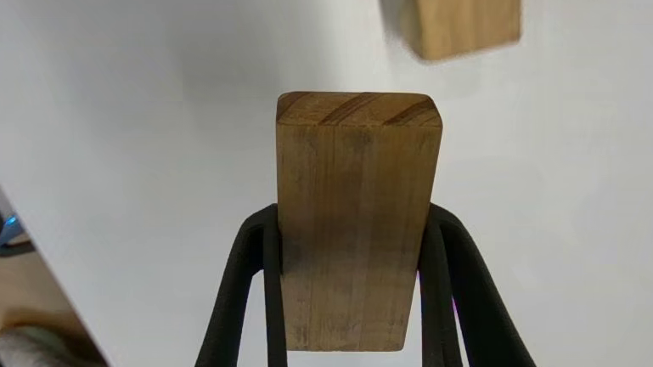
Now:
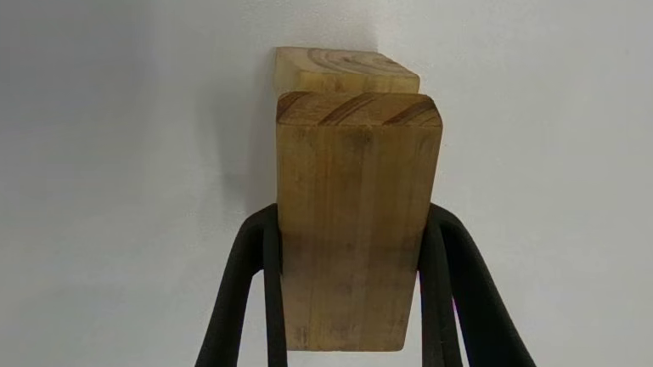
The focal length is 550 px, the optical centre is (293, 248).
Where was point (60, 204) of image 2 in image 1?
[248, 70]
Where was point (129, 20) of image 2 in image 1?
out of view
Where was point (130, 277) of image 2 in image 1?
hidden
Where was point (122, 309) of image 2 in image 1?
hidden
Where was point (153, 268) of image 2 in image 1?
hidden
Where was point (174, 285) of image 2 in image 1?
hidden
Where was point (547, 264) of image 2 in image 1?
out of view
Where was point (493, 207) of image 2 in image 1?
out of view
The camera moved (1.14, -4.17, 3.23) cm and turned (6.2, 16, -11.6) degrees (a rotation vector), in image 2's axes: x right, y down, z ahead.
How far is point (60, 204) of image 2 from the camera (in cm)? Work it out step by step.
Match in image 1: (248, 70)
Lens distortion: small
Without the rotation = (248, 70) rotated by (-6.2, -16, 11.6) degrees = (123, 105)
Disparity in y = 105 - 204 = -99 px
Pixels from centre = 105 - 248 = -143 px
Depth = (focal length * move down - pixels from centre * move ahead) / disparity = (550 * (-4.17) - (-143) * 3.23) / (-99) = (-2293.5 - (-461.89)) / (-99) = -1831.61 / (-99) = 18.5 cm
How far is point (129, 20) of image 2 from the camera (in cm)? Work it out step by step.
Match in image 1: out of view, so can't triangulate
Estimated depth: about 16.2 cm
